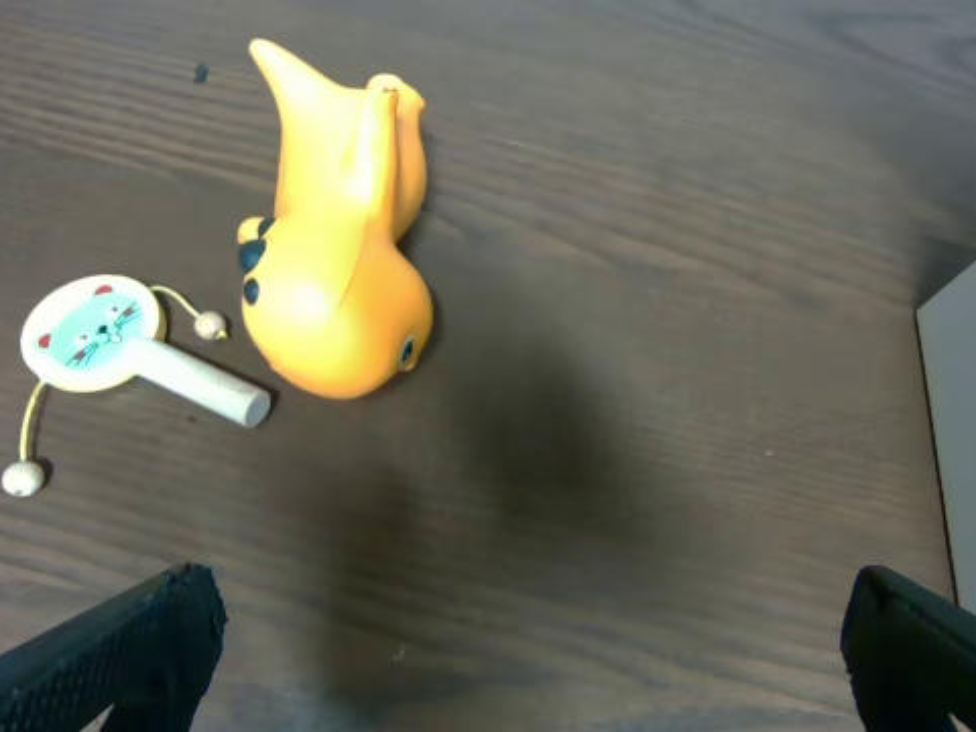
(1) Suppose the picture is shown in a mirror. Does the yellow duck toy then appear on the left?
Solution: no
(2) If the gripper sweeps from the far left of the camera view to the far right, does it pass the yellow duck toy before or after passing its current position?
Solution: before
